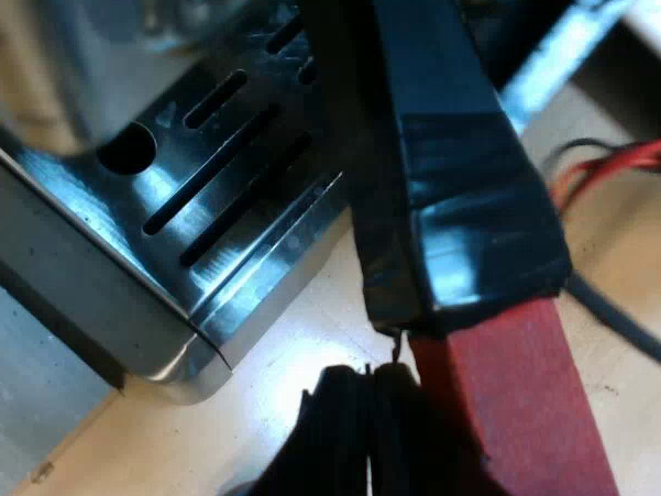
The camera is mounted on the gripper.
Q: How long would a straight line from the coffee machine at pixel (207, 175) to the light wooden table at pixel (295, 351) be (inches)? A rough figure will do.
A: 4 inches.
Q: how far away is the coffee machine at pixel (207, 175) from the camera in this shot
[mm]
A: 232 millimetres.
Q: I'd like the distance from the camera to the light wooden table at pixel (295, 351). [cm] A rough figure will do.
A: 28 centimetres.
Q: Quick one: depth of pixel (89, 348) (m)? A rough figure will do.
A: 0.22 metres.
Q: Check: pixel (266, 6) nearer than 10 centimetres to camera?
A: No.
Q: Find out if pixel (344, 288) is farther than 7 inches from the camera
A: Yes.
